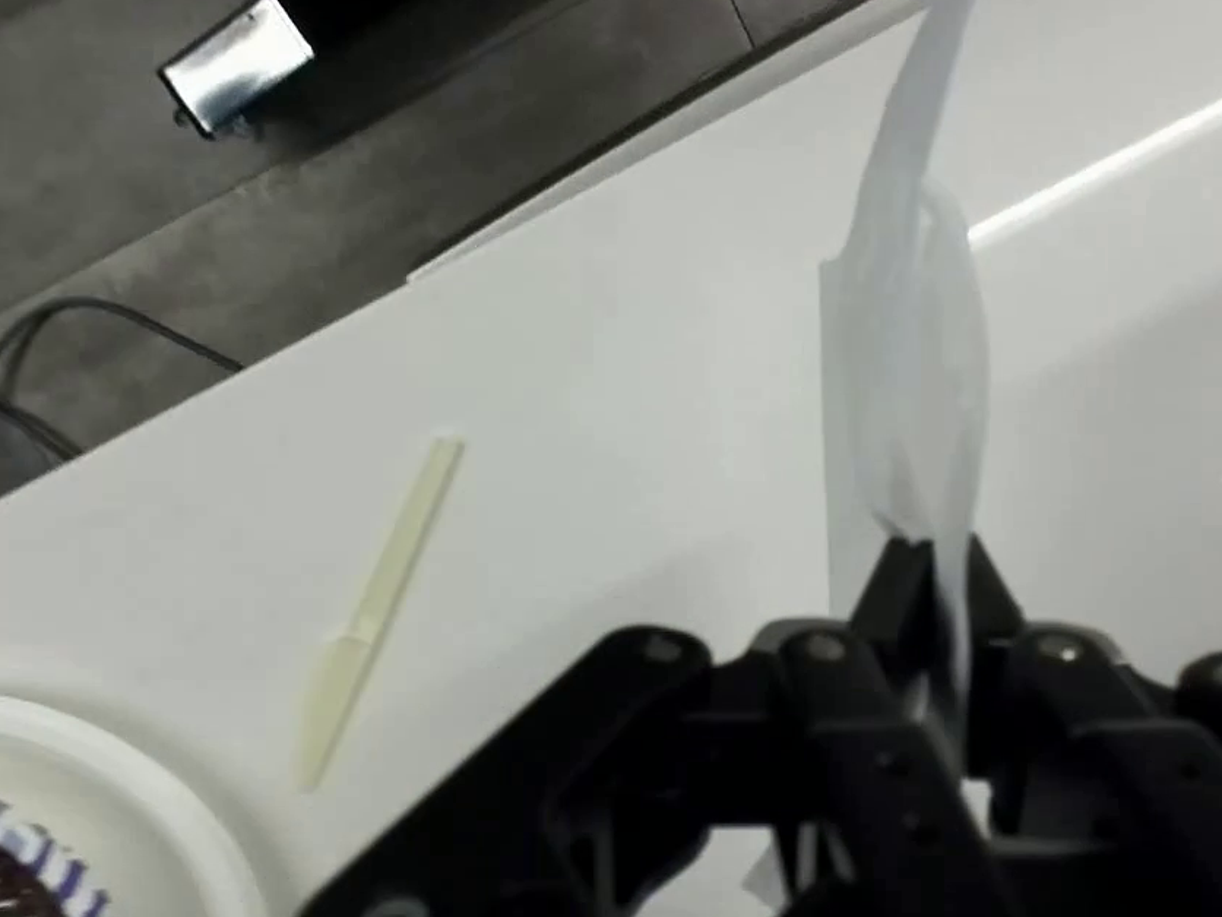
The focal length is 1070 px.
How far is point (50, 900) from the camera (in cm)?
38.6
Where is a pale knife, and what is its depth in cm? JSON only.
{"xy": [386, 595], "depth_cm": 39.4}
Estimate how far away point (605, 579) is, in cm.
39.9
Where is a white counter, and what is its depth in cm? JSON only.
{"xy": [638, 405], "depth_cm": 38.6}
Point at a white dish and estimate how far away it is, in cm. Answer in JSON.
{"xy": [195, 831], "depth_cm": 39.2}
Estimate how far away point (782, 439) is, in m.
0.39
